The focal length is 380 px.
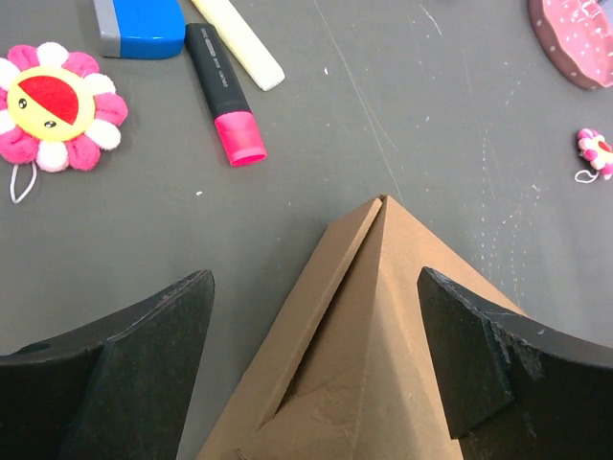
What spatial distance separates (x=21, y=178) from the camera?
196 mm

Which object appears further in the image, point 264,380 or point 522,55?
point 522,55

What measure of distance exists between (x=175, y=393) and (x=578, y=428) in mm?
100

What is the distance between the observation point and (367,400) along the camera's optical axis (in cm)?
13.7

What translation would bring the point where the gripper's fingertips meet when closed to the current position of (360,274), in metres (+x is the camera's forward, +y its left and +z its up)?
(0.043, -0.024, -0.003)

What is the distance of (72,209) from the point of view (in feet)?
0.67

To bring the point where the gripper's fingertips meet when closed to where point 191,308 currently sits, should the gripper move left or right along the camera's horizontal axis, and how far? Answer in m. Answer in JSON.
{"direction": "left", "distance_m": 0.041}

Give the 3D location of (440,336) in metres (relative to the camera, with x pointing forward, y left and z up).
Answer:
(0.122, -0.042, -0.035)

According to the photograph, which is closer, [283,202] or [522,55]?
[283,202]

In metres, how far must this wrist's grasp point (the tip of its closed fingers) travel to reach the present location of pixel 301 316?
0.06

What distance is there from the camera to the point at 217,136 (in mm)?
255

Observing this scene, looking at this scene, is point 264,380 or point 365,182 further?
point 365,182

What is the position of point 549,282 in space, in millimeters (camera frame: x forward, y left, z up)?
(383, -246, -53)

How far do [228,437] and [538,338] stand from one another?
0.499ft

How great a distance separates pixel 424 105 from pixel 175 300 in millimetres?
327

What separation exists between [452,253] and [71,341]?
0.693 feet

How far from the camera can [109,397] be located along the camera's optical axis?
77 mm

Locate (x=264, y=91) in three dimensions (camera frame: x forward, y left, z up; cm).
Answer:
(28.0, 3.5, 10.4)

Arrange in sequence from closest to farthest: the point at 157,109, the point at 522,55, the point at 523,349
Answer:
the point at 523,349 < the point at 157,109 < the point at 522,55

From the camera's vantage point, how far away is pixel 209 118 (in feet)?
0.84

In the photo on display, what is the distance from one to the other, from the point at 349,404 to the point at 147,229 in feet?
0.50

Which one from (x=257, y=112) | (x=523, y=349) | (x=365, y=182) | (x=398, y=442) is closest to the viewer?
(x=523, y=349)

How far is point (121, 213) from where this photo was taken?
21.4cm

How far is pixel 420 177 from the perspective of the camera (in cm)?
33.6

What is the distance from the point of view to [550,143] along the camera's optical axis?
0.46 m

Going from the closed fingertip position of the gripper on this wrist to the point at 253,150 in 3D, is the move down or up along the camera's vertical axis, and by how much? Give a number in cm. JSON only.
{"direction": "up", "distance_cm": 7.1}

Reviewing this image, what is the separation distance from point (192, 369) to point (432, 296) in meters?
0.09
